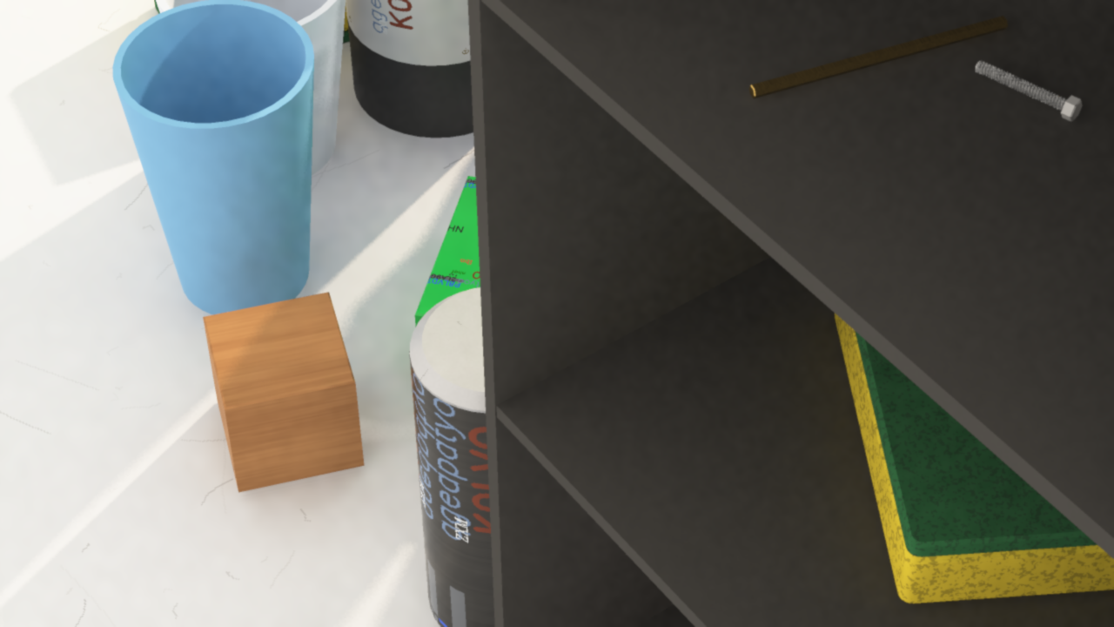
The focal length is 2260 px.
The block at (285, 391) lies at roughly 799 mm from the camera.
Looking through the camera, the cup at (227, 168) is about 820 mm away.
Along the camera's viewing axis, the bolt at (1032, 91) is 506 mm out.
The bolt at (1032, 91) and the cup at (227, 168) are 387 mm apart.
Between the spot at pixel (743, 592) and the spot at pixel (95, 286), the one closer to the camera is the spot at pixel (743, 592).
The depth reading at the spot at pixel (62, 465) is 838 mm.
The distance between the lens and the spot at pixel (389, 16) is 920 mm.
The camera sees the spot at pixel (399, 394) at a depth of 861 mm.
